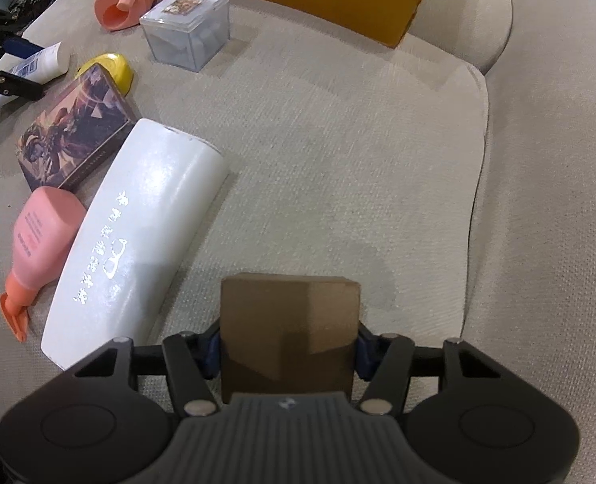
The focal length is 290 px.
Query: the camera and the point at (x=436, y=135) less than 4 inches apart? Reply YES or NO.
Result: NO
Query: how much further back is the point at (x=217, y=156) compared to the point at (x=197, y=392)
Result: 3.8 inches
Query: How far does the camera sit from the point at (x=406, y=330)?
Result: 7.0 inches
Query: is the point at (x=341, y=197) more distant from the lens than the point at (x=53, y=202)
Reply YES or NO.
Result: YES
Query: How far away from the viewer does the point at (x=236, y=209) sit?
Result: 6.9 inches
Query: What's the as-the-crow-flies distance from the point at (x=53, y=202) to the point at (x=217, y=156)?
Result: 4.0 inches
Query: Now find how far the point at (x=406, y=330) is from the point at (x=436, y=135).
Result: 6.1 inches
